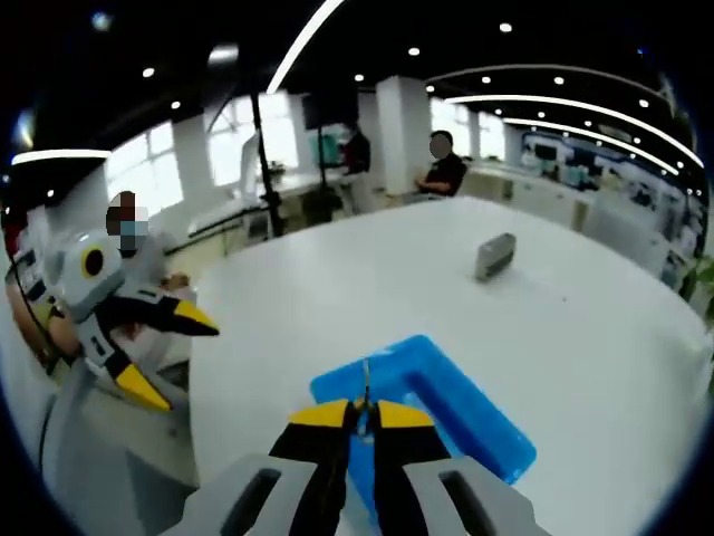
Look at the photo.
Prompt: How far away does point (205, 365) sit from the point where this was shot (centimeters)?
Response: ~27.7 centimeters

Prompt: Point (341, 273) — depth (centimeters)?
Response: ~46.9 centimeters

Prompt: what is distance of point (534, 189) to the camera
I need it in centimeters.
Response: ~176.4 centimeters

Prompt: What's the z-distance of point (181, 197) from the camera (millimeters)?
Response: ~2888 millimeters

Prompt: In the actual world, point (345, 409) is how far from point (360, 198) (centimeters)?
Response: ~237.4 centimeters

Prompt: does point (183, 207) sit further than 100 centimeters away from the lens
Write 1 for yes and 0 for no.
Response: 1

